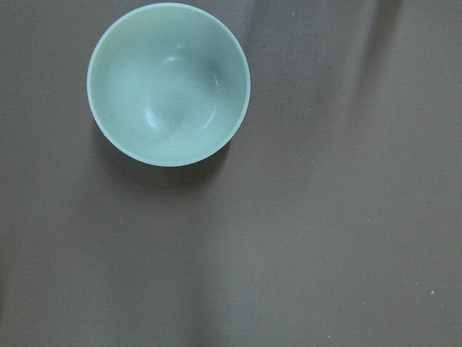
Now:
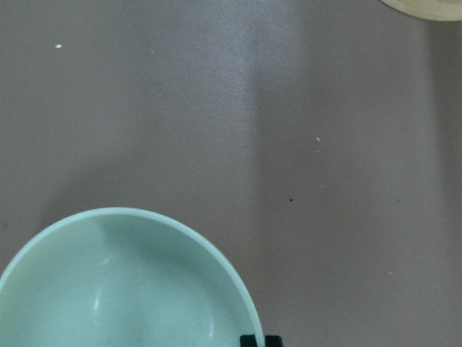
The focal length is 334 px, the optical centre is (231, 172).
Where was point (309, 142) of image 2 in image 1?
[286, 13]
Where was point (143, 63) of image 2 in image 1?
out of view
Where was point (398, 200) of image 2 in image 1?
[329, 67]
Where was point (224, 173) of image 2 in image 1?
[227, 15]
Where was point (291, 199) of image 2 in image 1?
[263, 46]
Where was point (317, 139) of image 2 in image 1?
[293, 13]
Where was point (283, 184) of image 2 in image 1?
[262, 34]
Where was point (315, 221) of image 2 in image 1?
[274, 63]
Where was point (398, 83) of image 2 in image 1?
out of view
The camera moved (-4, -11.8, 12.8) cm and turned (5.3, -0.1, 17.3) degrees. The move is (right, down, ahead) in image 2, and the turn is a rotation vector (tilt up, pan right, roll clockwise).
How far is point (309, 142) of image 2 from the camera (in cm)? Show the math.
In image 1: (286, 13)
Lens distortion: small
Corrected for the turn = (286, 13) rotated by (-5.3, 0.1, -17.3) degrees = (241, 40)
Disparity in y = 40 - 142 = -102 px
Pixels from centre = 40 - 172 = -132 px
Depth = (focal length * move down - pixels from centre * move ahead) / disparity = (334 * (-11.8) - (-132) * 12.8) / (-102) = (-3941.2 - (-1689.6)) / (-102) = -2251.6 / (-102) = 22.1 cm
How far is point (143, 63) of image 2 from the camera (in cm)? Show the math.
In image 1: out of view, so can't triangulate
Depth by eye ~ 22.4 cm
